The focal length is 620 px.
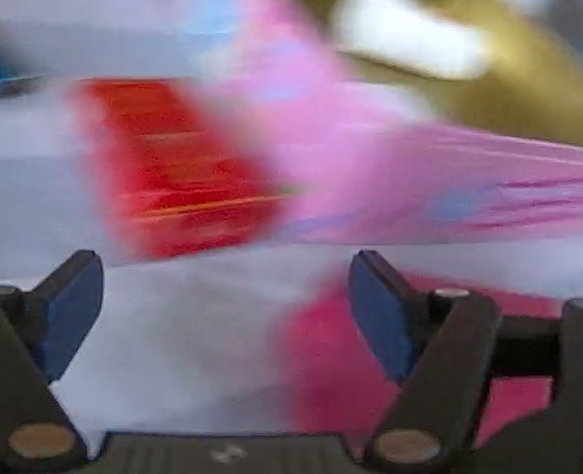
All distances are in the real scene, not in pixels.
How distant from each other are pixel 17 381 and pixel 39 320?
1.11 inches

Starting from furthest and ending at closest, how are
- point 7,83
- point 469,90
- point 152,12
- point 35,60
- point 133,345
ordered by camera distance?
point 469,90 → point 152,12 → point 35,60 → point 7,83 → point 133,345

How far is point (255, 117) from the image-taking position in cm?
30.0

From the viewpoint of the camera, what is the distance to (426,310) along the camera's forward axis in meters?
0.109

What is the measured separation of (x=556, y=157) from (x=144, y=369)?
0.227 m

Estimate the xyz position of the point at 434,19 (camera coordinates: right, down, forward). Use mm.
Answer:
(112, -162, 444)

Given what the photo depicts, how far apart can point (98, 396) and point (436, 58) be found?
0.380 meters

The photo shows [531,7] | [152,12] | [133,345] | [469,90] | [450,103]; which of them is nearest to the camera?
[133,345]

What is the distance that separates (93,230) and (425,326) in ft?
0.478

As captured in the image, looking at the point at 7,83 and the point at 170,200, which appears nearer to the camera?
the point at 170,200

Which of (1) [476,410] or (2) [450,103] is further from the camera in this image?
(2) [450,103]

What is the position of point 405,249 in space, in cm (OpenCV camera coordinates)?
(5.4, 0.7, 29.1)

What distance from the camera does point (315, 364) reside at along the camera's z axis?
21.5cm

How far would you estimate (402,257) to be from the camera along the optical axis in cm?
28.6

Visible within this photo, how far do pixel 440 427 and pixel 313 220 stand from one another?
0.200 m

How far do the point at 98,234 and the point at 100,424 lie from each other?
77mm

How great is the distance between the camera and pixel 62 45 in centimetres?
29.8

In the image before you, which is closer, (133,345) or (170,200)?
(133,345)

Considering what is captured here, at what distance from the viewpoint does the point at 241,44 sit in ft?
1.024

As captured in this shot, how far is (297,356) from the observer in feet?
0.703

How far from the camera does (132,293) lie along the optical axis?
20.3 cm

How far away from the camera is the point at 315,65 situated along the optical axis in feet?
0.840

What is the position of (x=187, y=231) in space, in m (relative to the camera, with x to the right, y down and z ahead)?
(-0.037, -0.002, 0.219)
